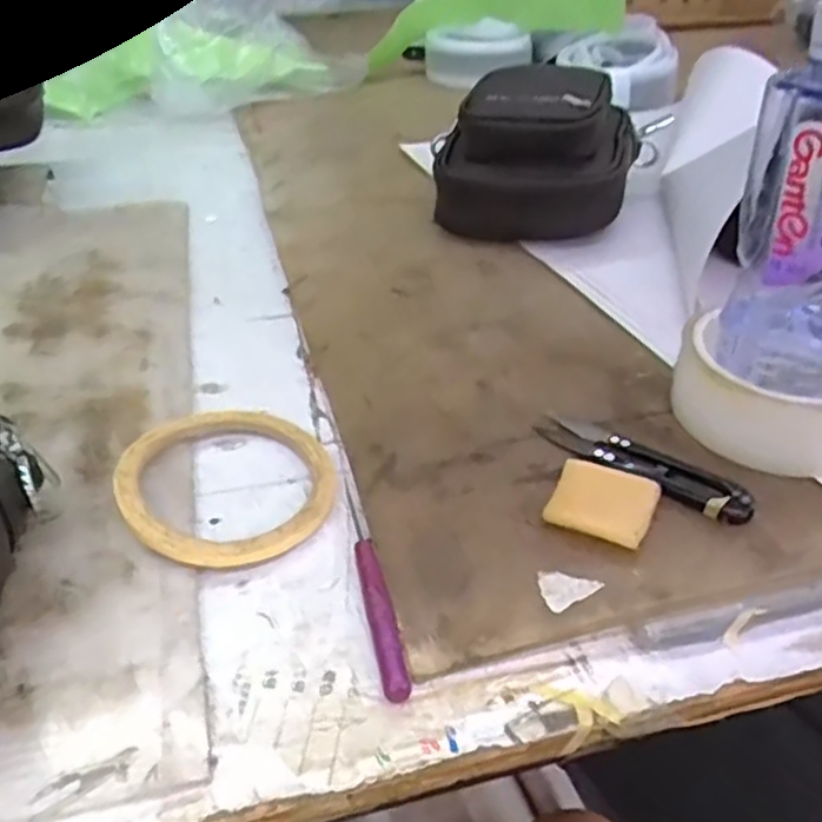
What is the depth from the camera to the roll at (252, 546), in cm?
35.1
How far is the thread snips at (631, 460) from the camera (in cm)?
34.0
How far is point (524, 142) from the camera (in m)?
0.498
